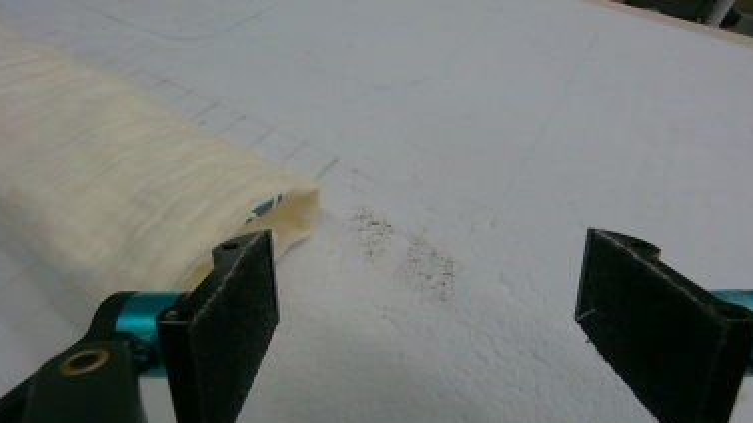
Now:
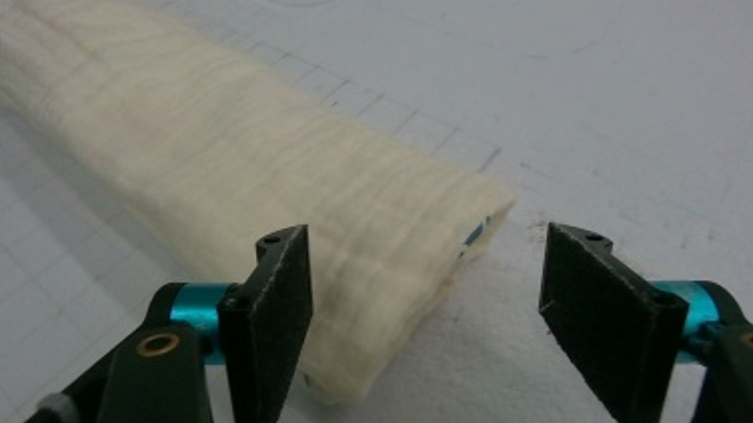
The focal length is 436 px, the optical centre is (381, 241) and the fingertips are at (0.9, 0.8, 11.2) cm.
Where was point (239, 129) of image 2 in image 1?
[89, 135]
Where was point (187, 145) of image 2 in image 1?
[37, 147]
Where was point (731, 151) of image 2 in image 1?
[519, 159]
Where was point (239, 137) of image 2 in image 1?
[87, 141]
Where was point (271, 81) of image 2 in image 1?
[132, 98]
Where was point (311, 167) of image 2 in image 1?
[146, 162]
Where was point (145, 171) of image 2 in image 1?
out of view
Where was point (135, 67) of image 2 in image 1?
out of view
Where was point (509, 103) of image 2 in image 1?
[352, 123]
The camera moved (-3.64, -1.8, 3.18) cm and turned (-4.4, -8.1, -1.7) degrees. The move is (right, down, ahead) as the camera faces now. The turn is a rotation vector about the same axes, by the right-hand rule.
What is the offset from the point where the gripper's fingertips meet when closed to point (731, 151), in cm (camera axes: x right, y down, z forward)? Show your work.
Same point in image 1: (519, 159)
Lens distortion: small
With the camera's turn undone = (519, 159) rotated by (4.4, 8.1, 1.7) degrees = (597, 123)
Disparity in x = 597 − 731 = -134 px
Pixels from centre = 597 − 381 = 216 px
Depth = (focal length × move right − pixels from centre × move ahead) ÷ disparity = (436 × (-3.64) − 216 × 3.18) ÷ (-134) = (-1587.04 − 686.88) ÷ (-134) = -2273.92 ÷ (-134) = 17.0 cm
Right of the camera ≈ 13.8 cm
Down from the camera ≈ -3.6 cm
From the fingertips = (right, down, depth) − fingertips = (13.8, -3.6, 17.0) − (0.9, 0.8, 11.2) = (12.9, -4.4, 5.8) cm
Between the fingers? no
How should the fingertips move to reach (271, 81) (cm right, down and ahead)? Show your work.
Same point in image 1: (132, 98)
Lens distortion: small
With the camera's turn undone = (132, 98) rotated by (4.4, 8.1, 1.7) degrees = (207, 65)
Disparity in x = 207 − 271 = -64 px
Pixels from centre = 207 − 381 = -174 px
Depth = (focal length × move right − pixels from centre × move ahead) ÷ disparity = (436 × (-3.64) − (-174) × 3.18) ÷ (-64) = (-1587.04 − (-553.32)) ÷ (-64) = -1033.72 ÷ (-64) = 16.2 cm
Right of the camera = (x − centre x) × depth ÷ focal length = (271 − 381) × 16.2 ÷ 436 = -4.1 cm
Down from the camera = (y − centre y) × depth ÷ focal length = (81 − 241) × 16.2 ÷ 436 = -5.9 cm
From the fingertips = (right, down, depth) − fingertips = (-4.1, -5.9, 16.2) − (0.9, 0.8, 11.2) = (-5.0, -6.7, 5.0) cm
Between the fingers? no
